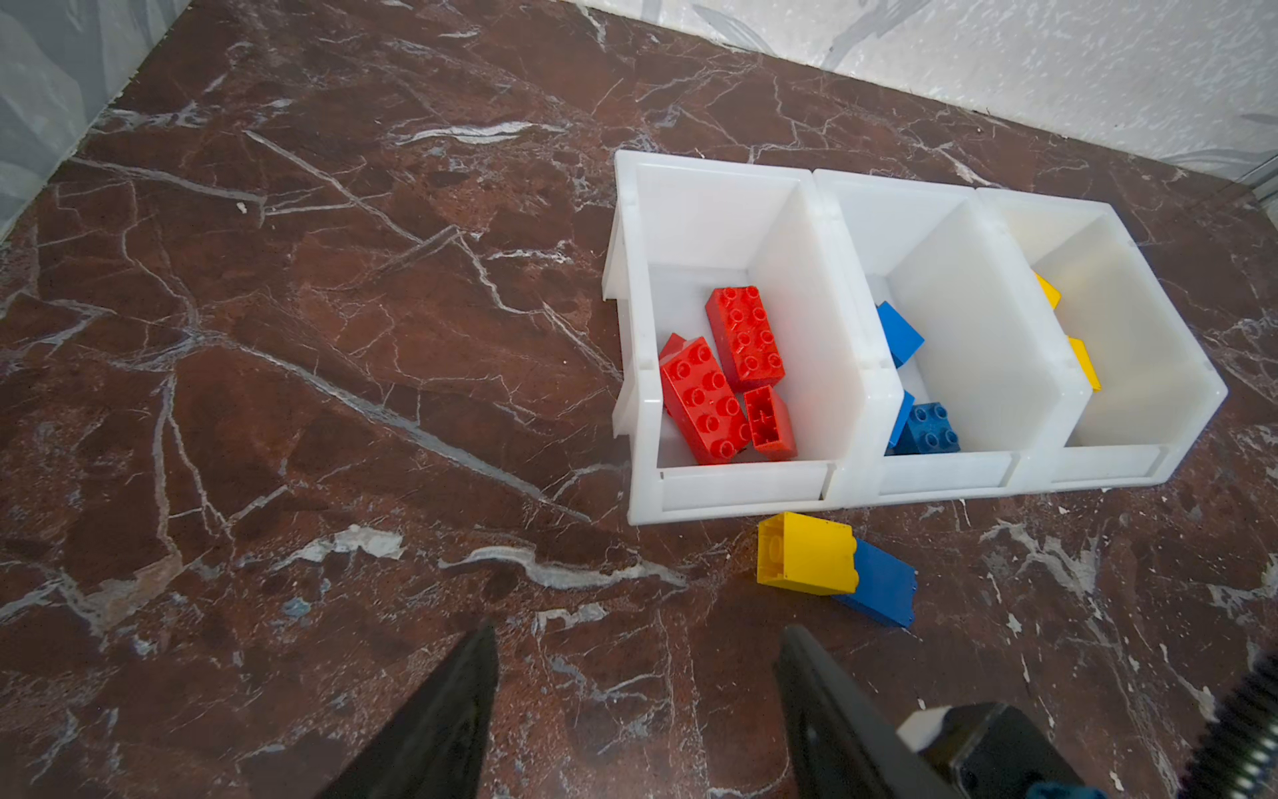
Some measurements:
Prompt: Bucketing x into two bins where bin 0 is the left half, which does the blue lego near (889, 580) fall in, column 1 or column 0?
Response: column 1

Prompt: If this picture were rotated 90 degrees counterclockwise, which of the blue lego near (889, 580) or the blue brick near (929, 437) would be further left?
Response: the blue brick

